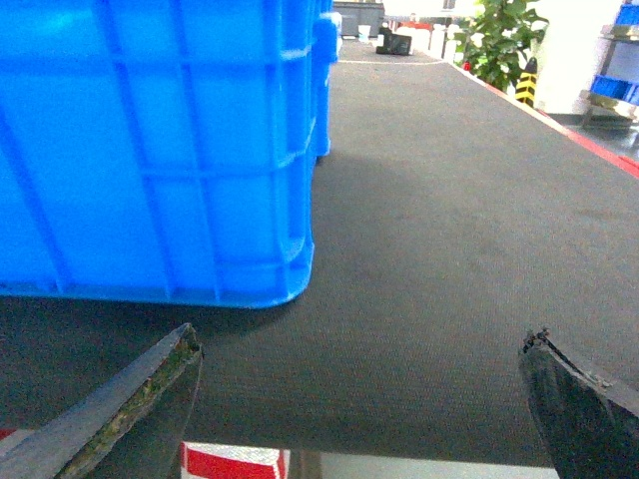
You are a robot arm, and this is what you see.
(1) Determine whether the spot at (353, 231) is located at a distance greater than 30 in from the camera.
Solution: no
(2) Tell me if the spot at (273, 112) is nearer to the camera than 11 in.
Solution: yes
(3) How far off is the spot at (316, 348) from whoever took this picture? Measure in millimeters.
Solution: 225 mm, roughly.
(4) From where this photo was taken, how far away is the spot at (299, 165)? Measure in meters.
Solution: 0.218 m.
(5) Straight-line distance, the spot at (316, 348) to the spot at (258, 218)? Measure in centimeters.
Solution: Straight line: 8.0 cm.
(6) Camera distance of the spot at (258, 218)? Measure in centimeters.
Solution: About 20.8 cm.
